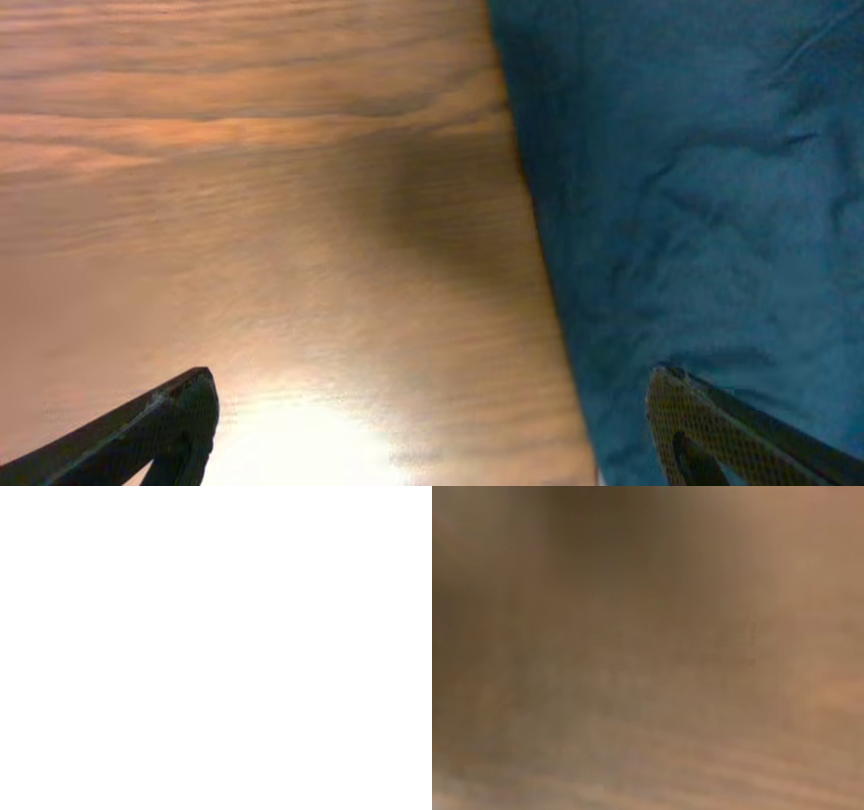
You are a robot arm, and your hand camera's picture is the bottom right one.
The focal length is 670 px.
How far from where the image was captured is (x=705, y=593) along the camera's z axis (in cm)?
29.7

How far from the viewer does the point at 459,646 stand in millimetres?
265

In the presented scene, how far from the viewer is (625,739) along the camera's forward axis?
10.91 inches

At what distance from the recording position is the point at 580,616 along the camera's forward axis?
280mm

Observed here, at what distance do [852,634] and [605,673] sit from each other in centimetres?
11.8

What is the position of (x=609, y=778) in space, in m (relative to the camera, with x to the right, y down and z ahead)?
(-0.016, 0.052, 0.273)

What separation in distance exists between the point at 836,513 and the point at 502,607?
0.17m

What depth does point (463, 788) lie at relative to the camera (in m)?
0.26

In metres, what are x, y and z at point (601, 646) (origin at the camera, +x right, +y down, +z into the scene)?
(-0.020, -0.001, 0.280)

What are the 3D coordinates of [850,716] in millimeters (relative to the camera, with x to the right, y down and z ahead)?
(90, 30, 306)

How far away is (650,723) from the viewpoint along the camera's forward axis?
0.922 ft

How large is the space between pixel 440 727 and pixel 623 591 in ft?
0.31

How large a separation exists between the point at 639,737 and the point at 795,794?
0.07m

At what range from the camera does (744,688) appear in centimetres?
29.5

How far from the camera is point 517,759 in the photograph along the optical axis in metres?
0.26

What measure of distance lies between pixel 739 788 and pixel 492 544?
0.15 m

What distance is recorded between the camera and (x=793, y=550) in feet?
1.02

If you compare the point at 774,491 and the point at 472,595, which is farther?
the point at 774,491

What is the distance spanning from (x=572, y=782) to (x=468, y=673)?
0.197 feet
